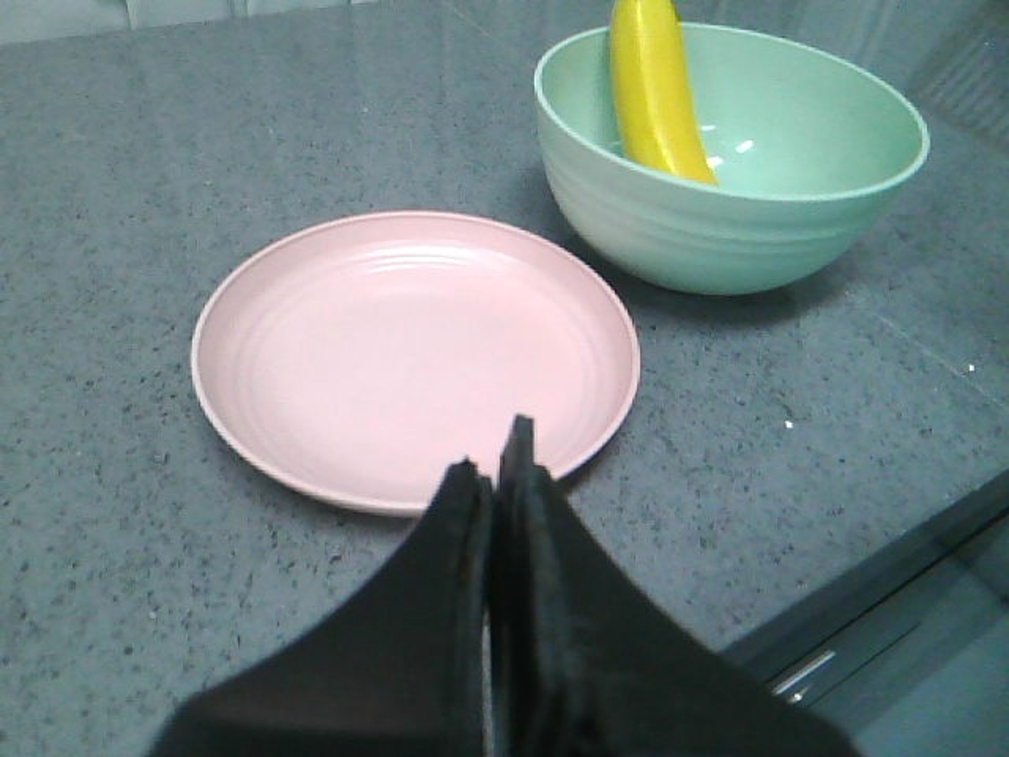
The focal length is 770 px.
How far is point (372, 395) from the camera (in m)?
0.347
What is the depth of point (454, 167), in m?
0.512
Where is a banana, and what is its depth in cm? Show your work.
Location: (653, 101)
Endpoints: (614, 104), (688, 86)
Size in the image = √((688 - 614)² + (104 - 86)²) = 76 px
Real size ≈ 4.1 cm
Depth = focal length × real size / size in the image = 770 × 4.1 / 76 = 41.5 cm
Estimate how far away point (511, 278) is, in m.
0.409
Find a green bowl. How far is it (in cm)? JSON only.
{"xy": [814, 142], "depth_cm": 45.3}
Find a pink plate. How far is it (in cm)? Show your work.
Location: (372, 350)
Endpoints: (206, 411), (619, 304)
Size in the image = √((619 - 206)² + (411 - 304)²) = 427 px
Real size ≈ 19.1 cm
Depth = focal length × real size / size in the image = 770 × 19.1 / 427 = 34.4 cm
